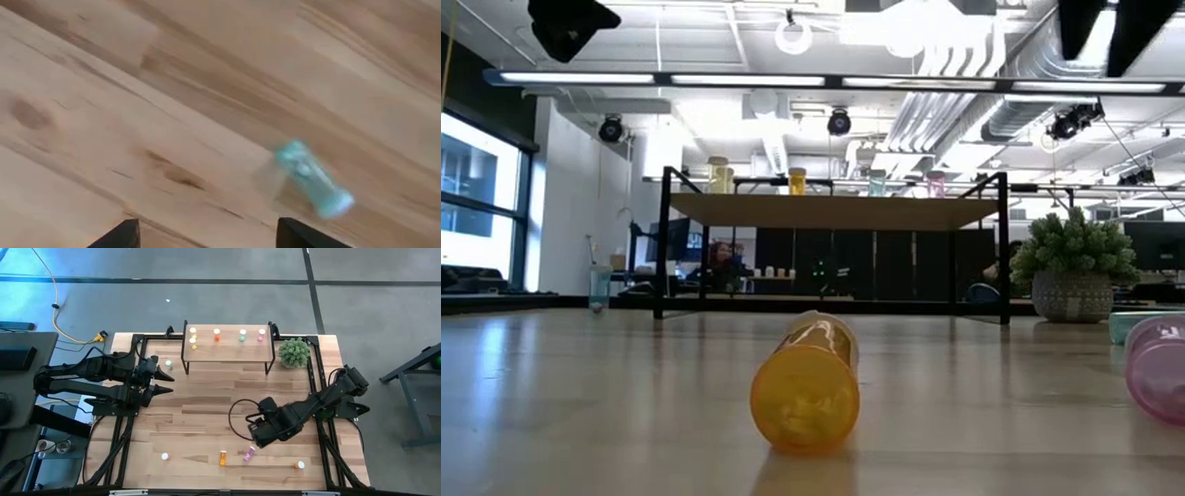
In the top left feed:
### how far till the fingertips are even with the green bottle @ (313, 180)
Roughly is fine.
167 millimetres

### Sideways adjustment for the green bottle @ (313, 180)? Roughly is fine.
95 millimetres right

